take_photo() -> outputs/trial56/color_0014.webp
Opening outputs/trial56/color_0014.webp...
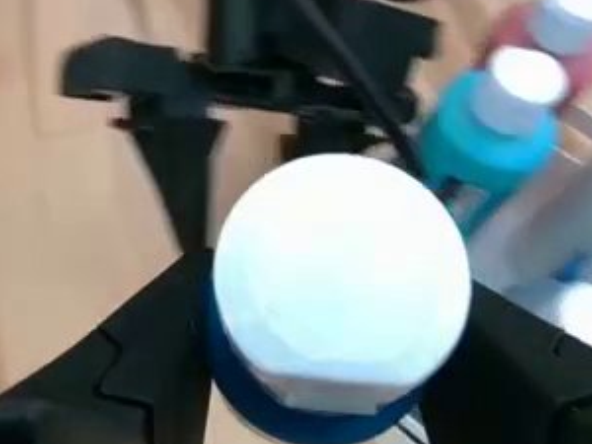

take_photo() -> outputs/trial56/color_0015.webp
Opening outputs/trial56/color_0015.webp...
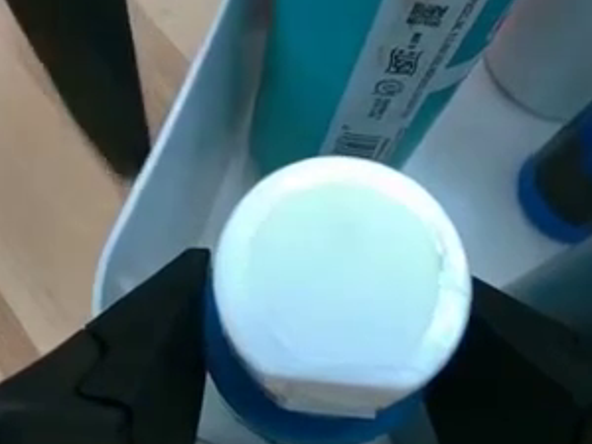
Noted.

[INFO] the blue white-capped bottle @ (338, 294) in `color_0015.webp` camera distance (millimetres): 66
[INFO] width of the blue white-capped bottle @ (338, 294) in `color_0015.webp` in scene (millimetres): 27
